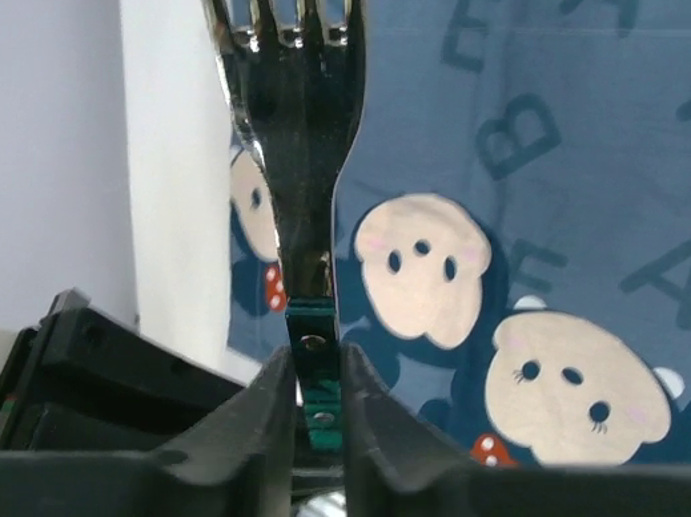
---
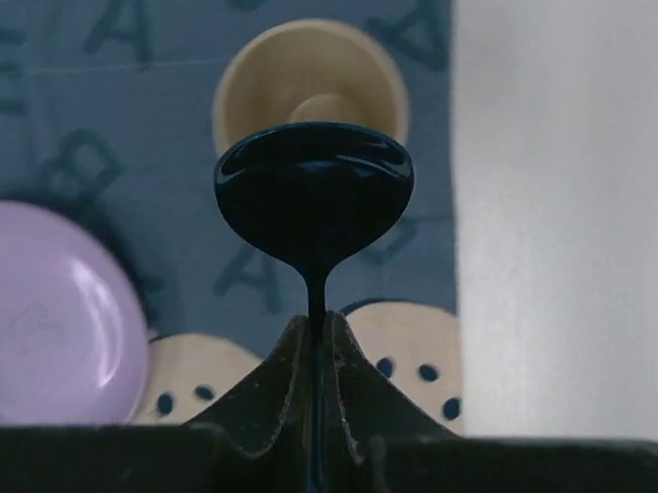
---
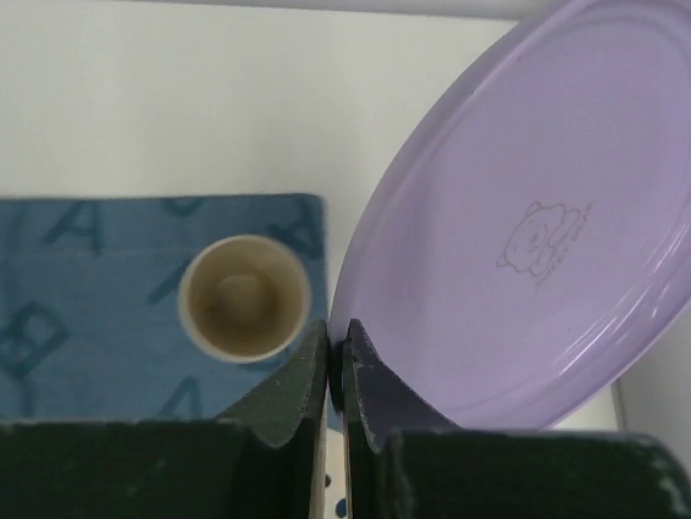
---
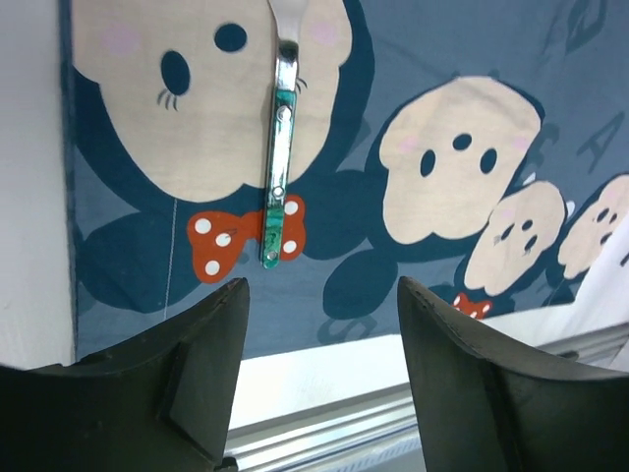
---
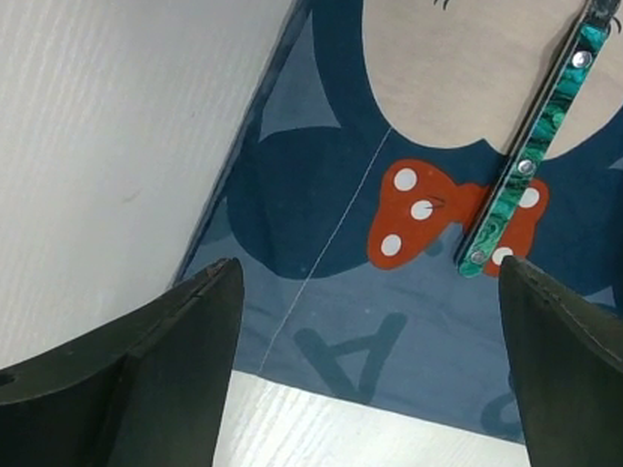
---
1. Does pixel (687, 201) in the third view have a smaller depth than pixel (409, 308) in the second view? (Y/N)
Y
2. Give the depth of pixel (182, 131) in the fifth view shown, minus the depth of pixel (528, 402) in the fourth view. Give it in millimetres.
165 millimeters
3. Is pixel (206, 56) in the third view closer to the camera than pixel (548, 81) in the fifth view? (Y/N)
N
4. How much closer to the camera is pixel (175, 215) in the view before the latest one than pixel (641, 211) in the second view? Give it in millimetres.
147 millimeters
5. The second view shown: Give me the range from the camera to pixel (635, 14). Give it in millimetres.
~344 millimeters
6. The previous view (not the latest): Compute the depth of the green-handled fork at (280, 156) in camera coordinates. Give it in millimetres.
~219 millimeters
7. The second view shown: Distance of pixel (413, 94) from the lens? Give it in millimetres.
~359 millimeters
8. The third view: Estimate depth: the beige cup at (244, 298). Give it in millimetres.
~455 millimeters
